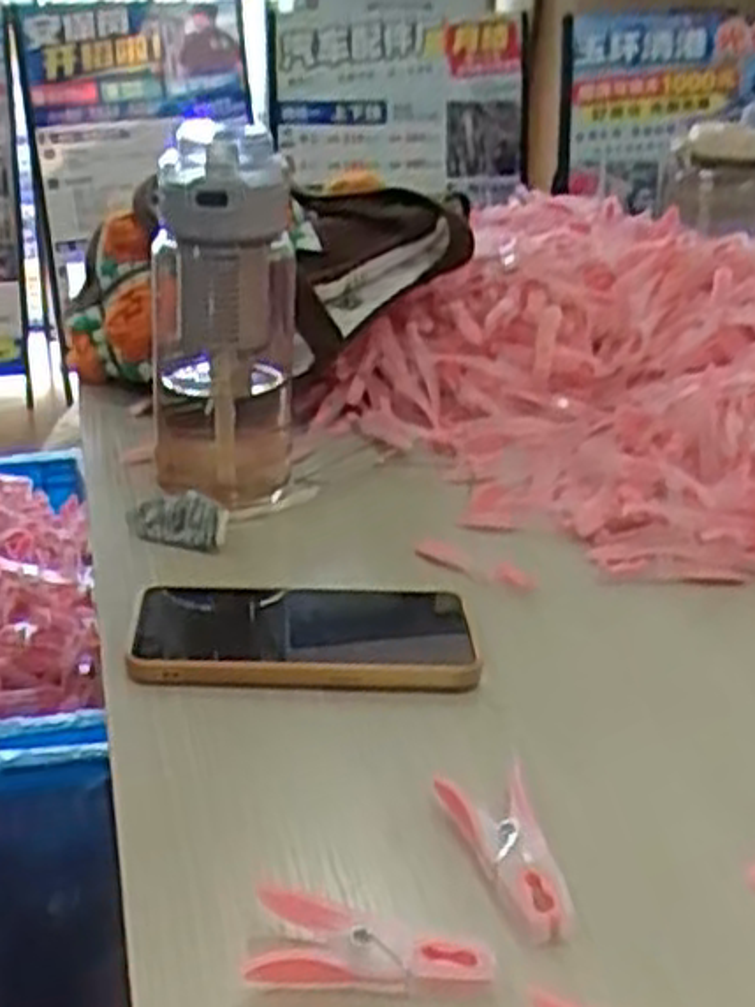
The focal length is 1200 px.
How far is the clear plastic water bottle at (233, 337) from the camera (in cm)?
69.1
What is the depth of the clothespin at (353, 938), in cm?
38.3
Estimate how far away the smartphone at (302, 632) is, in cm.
56.1
